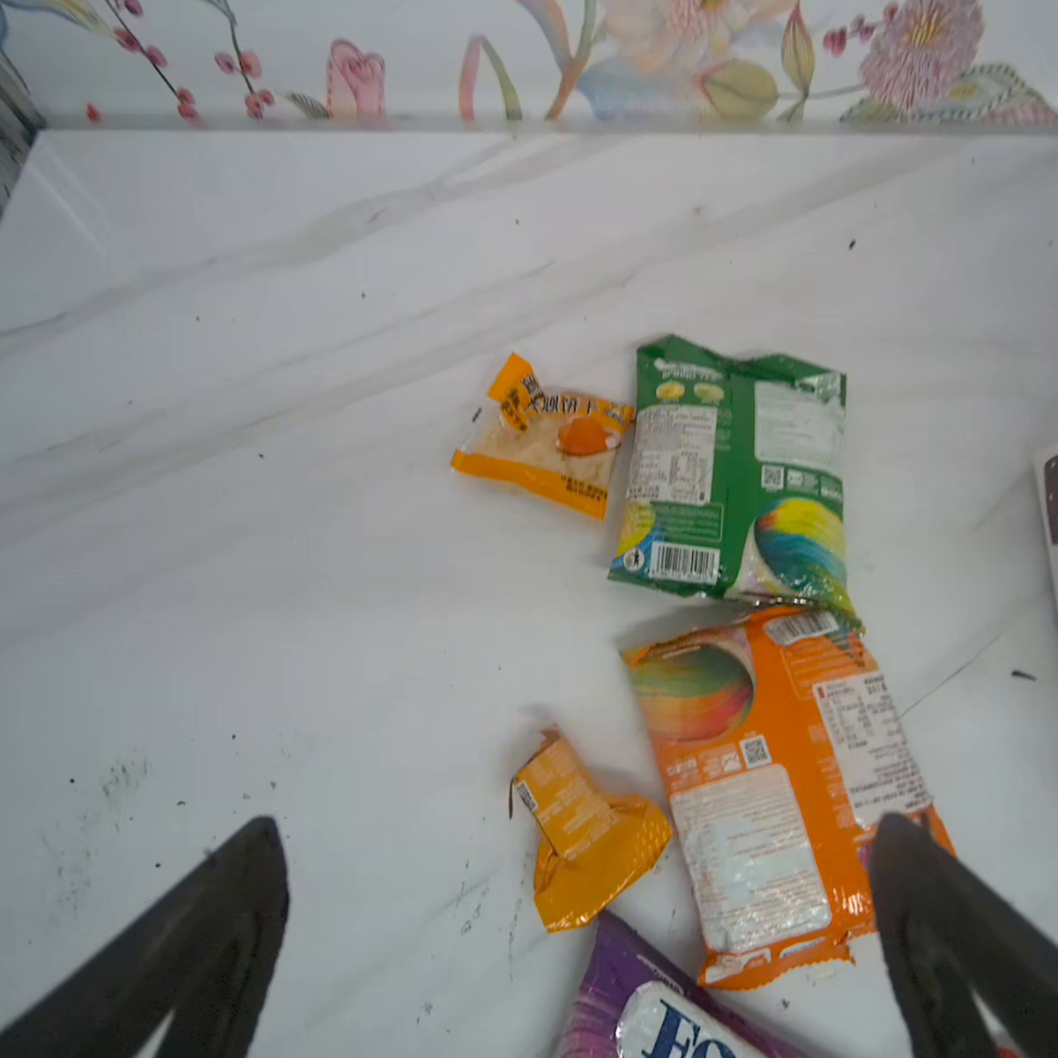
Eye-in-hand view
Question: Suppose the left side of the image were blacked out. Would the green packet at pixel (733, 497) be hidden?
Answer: No

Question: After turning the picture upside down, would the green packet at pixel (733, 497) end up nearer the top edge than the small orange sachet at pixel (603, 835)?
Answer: No

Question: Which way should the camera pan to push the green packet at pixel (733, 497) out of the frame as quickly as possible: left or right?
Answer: Left

